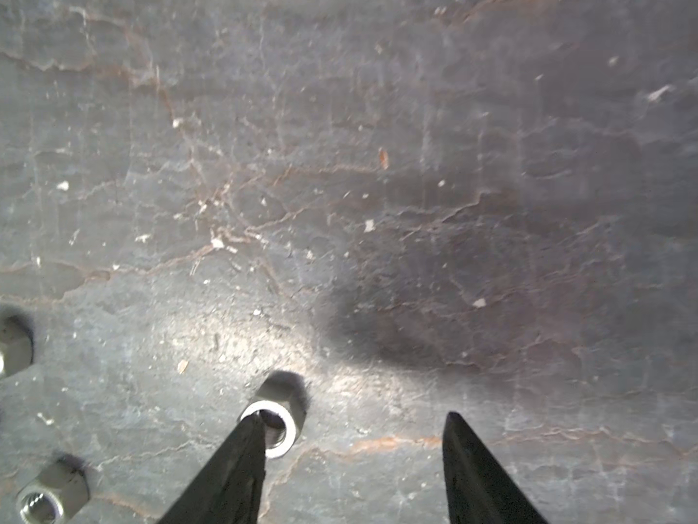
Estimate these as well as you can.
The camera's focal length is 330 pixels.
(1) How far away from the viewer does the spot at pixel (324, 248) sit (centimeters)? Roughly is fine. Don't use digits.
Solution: thirteen centimetres
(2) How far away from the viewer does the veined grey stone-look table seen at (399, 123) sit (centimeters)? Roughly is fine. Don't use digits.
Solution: twelve centimetres
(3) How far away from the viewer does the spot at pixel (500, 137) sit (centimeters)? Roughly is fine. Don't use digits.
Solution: twelve centimetres
